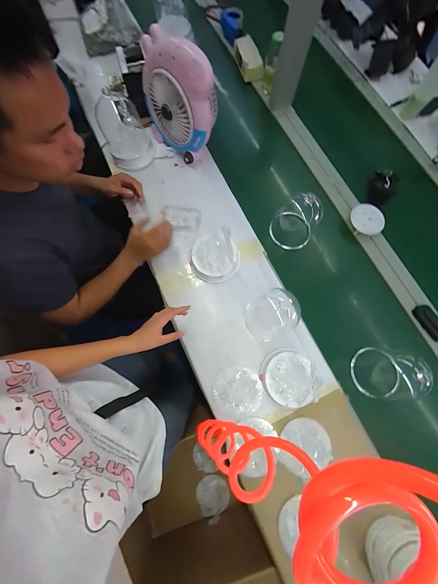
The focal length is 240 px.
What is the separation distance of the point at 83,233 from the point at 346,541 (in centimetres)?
100.7

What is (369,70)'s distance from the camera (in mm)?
880

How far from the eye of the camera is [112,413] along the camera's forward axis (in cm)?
43.7

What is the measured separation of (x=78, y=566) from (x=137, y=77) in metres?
1.09

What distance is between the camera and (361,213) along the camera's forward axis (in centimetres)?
73.0

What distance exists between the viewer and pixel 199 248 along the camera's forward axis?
0.70m

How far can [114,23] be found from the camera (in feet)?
3.20

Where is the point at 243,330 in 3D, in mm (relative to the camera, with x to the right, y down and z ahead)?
(70, 109, 677)

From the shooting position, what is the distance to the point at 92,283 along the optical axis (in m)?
0.64

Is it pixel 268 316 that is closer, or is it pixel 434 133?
pixel 268 316

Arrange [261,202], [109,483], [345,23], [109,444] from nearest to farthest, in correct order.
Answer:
[109,483] → [109,444] → [345,23] → [261,202]

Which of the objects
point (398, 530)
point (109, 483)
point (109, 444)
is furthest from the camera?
point (398, 530)

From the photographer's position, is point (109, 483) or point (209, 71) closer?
point (109, 483)

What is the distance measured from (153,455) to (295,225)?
2.280 feet

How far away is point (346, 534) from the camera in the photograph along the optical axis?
22.45 inches

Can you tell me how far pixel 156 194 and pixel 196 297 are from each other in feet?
1.39

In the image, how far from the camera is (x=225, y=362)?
66.4 cm

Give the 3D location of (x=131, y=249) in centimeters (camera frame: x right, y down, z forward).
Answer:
(-24.2, -11.8, 65.7)

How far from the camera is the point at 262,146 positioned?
1.14 m

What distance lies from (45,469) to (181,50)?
829 millimetres

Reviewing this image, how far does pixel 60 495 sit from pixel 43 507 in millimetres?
17

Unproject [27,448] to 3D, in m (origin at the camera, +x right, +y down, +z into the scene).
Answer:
(-0.203, 0.166, 0.250)

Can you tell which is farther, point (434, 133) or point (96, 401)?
point (434, 133)
